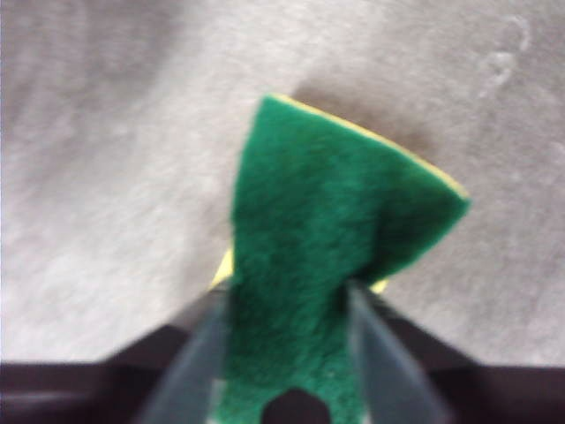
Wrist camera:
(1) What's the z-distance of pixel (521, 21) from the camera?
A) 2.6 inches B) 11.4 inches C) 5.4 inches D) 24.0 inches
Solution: C) 5.4 inches
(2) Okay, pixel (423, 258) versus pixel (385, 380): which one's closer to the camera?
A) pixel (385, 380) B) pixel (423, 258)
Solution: A) pixel (385, 380)
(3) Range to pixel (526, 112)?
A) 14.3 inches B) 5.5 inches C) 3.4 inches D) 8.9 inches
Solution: B) 5.5 inches
